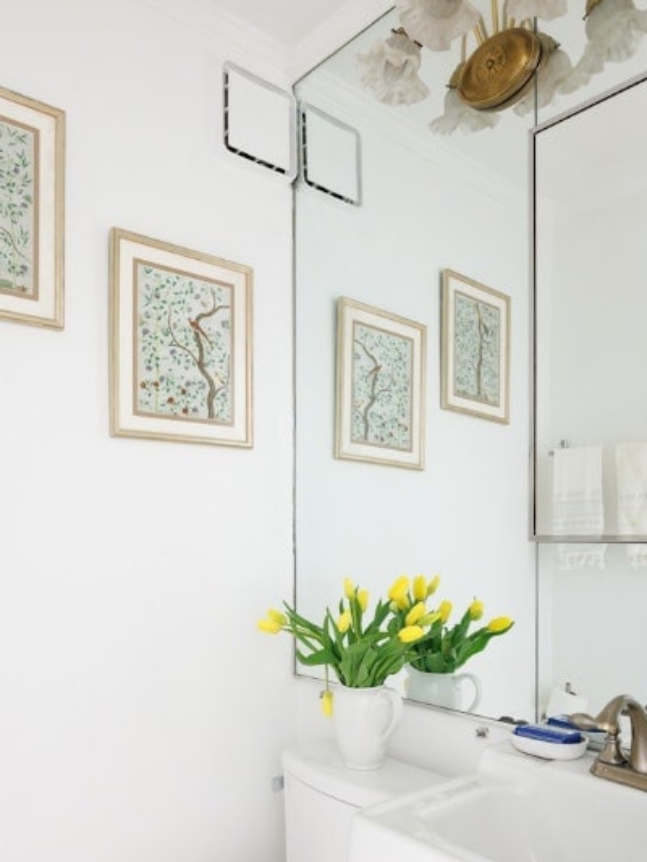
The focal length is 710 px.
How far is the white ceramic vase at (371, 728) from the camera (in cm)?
145.7
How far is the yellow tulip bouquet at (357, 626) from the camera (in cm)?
146.6
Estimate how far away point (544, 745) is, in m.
1.218
